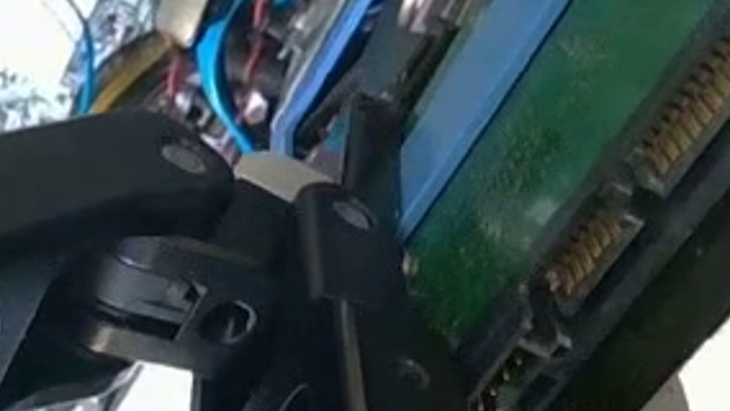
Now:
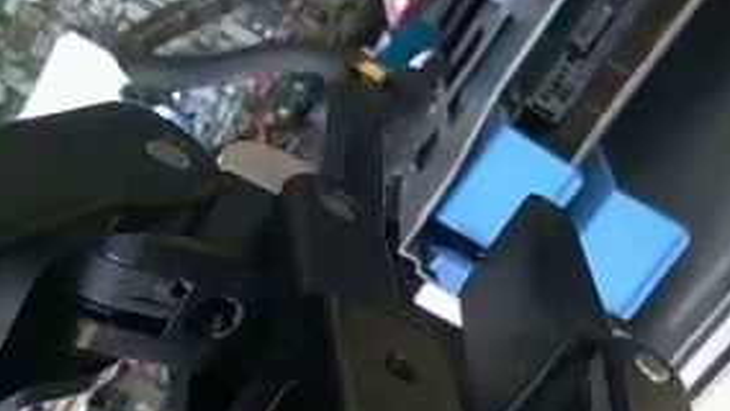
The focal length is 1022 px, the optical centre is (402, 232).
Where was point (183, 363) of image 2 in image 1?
on the gripper
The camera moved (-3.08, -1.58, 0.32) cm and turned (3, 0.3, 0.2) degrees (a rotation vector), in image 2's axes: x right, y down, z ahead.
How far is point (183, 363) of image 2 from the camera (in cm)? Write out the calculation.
Same point in image 1: it moves with the camera, so can't triangulate
Estimated depth ≈ 11.3 cm
